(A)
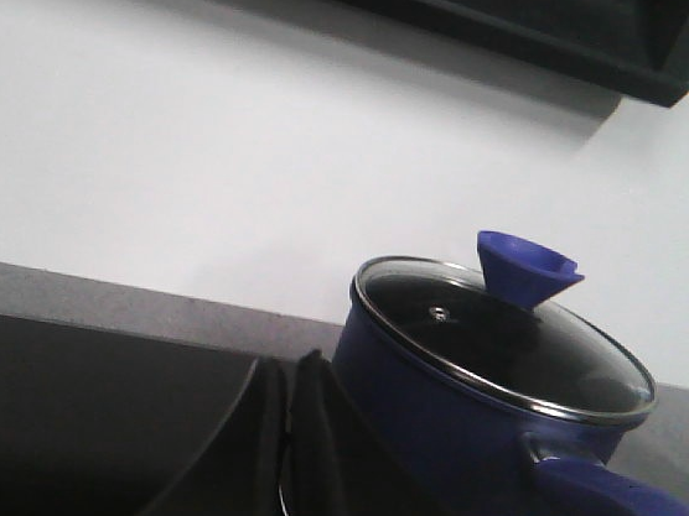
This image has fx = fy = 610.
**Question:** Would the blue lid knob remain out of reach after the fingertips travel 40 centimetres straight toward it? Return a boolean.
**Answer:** false

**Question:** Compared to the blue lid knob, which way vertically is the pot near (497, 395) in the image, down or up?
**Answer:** down

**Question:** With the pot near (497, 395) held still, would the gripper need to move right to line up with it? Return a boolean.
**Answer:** true

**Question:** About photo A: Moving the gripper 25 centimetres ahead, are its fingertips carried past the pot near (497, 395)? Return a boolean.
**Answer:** true

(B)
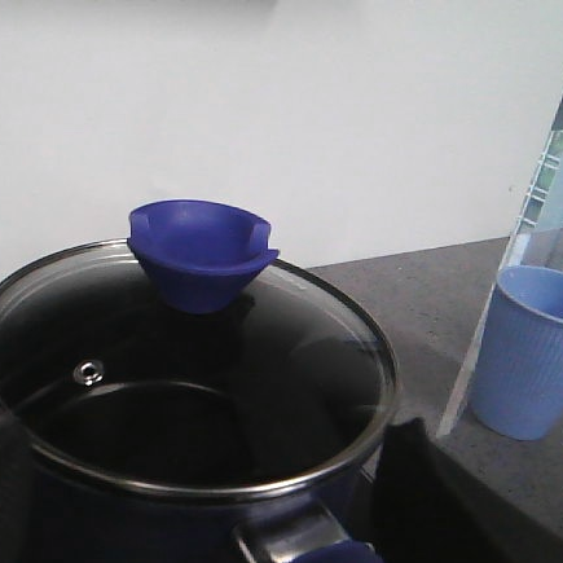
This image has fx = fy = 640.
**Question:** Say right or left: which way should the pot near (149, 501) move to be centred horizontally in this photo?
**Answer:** right

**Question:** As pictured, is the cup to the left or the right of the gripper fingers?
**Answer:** right

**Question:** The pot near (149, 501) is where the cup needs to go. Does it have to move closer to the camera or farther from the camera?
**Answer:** closer

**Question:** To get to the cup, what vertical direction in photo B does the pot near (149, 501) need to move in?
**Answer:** up

